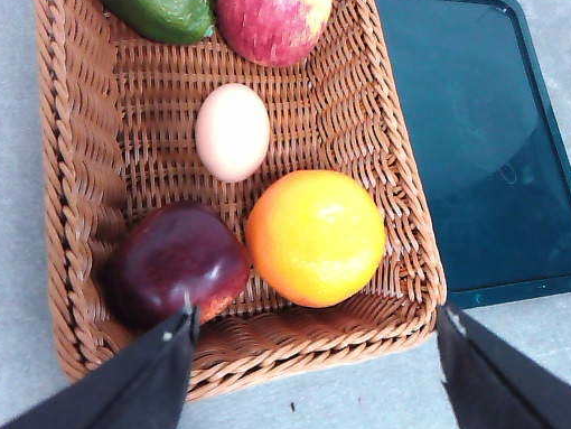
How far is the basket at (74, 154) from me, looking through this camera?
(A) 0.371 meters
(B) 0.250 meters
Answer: B
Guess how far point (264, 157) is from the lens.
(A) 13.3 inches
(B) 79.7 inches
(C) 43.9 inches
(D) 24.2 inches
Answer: A
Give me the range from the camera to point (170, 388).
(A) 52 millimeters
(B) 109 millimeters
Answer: B
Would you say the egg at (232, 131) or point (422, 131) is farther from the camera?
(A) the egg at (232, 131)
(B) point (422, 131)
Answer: B
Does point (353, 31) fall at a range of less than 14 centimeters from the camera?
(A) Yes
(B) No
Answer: B
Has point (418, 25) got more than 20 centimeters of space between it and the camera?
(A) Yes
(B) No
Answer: A
